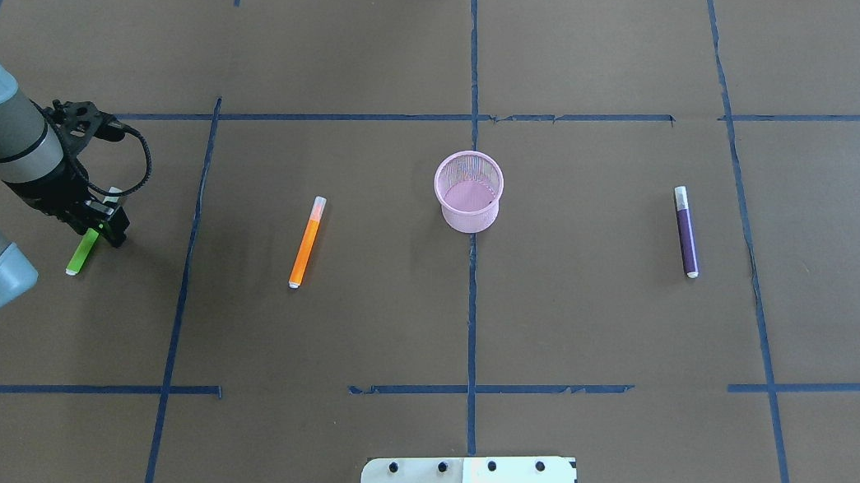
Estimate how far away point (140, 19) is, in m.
0.96
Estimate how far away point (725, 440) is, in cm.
73.6
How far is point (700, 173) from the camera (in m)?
0.87
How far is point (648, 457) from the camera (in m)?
0.73
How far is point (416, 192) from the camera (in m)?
0.85
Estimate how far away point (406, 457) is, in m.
0.72
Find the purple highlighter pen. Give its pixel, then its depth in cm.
(687, 240), 82.4 cm
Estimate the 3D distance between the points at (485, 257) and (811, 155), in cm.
52.6
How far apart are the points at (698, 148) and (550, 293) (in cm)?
32.6
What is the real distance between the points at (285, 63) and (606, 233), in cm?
57.5
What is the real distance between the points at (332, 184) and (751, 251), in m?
0.62
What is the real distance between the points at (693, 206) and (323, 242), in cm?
54.3
